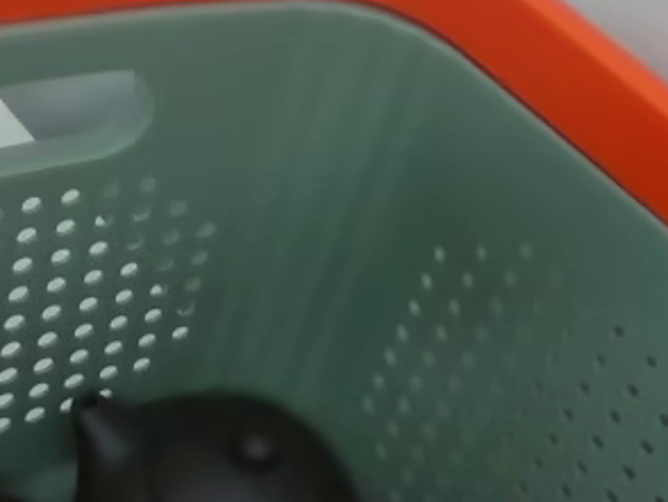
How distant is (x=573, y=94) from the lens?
0.32 metres

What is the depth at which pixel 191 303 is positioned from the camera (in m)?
0.39

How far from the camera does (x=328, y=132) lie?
1.160 ft

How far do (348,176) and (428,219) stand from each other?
0.95 inches

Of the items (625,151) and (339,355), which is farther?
(339,355)

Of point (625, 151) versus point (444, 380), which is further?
point (444, 380)

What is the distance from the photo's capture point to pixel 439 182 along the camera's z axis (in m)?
0.35

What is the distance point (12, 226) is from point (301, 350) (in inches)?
4.04

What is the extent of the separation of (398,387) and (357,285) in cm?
3.1

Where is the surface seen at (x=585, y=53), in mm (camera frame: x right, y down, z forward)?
(57, -45, 311)

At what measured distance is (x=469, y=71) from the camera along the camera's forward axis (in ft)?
1.09

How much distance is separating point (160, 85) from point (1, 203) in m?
0.05

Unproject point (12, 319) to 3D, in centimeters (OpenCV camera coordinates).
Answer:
(-8.3, 1.7, 35.9)

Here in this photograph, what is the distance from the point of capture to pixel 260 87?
33.9 cm

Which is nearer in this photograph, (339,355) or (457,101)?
(457,101)

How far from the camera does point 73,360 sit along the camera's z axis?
14.99 inches

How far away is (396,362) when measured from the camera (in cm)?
38.4

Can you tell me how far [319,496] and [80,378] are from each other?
7.5 centimetres

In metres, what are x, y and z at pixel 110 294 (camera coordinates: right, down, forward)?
(-0.060, 0.011, 0.370)

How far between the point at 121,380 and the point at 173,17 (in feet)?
0.41

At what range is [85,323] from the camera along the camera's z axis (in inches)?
14.67
